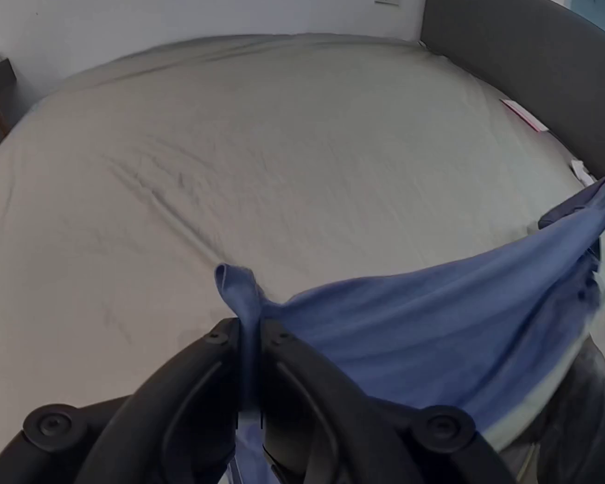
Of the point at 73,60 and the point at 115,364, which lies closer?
the point at 115,364

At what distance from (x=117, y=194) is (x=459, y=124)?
2.594ft

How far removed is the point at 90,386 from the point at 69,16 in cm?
138.3

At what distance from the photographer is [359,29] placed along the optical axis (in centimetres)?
106.4

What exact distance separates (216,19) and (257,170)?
99.6cm

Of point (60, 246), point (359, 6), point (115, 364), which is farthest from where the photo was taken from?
point (359, 6)

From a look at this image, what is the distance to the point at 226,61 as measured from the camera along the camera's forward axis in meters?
0.709

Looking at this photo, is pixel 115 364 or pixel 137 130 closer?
pixel 115 364

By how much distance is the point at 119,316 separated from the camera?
0.243m

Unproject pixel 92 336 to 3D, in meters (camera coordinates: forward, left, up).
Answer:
(0.222, 0.227, -0.118)

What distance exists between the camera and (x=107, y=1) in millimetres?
547

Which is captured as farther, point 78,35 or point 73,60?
point 73,60

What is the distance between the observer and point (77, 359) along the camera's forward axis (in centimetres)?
20.3

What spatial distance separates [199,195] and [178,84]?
484 mm

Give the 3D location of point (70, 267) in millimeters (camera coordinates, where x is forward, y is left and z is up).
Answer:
(260, 307, -47)

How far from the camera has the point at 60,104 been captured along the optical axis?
21.28 inches

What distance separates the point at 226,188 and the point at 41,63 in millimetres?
1324

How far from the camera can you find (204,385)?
0.069 metres

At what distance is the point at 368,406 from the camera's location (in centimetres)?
6.0

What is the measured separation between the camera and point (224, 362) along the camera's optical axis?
82 millimetres

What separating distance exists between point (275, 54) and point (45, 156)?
803mm

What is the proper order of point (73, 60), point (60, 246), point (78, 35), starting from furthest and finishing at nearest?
point (73, 60) > point (78, 35) > point (60, 246)

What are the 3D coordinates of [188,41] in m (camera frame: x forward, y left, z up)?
(0.854, 0.470, 0.888)
